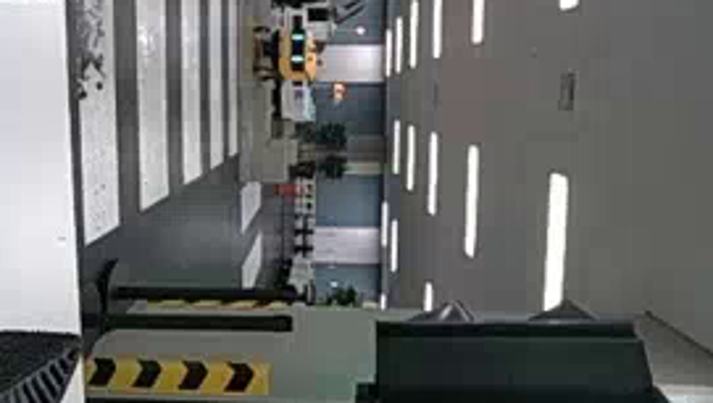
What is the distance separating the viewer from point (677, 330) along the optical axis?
9.609 feet

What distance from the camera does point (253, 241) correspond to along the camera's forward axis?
25.549 feet

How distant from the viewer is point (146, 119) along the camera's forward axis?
120.97 inches

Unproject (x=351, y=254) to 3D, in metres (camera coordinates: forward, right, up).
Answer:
(11.038, -0.143, -0.988)

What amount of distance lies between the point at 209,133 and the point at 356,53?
6.443 meters

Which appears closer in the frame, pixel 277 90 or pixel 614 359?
pixel 614 359

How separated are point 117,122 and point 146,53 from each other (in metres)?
0.586

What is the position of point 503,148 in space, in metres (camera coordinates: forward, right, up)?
(5.570, 1.369, 0.507)

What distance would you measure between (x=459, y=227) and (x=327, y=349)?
5.009 metres

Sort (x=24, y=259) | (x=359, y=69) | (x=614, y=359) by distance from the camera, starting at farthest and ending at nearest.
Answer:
1. (x=359, y=69)
2. (x=614, y=359)
3. (x=24, y=259)

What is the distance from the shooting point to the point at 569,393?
160.8cm

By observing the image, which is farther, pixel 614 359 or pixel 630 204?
pixel 630 204

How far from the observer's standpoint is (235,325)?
227.2 centimetres

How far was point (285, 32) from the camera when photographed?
6848 mm

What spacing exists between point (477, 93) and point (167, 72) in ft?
12.993

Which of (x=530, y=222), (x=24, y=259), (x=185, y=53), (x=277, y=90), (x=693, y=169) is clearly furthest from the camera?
(x=277, y=90)

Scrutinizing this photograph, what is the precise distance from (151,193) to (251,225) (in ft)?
14.225

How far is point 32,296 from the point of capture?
1.697 feet

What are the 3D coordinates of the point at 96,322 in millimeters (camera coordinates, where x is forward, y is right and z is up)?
(2251, -1061, -494)

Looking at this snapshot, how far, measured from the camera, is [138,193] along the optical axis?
9.775 ft

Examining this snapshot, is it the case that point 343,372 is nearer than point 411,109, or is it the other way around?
point 343,372

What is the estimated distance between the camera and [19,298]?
49.3cm

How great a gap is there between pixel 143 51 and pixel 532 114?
10.318ft
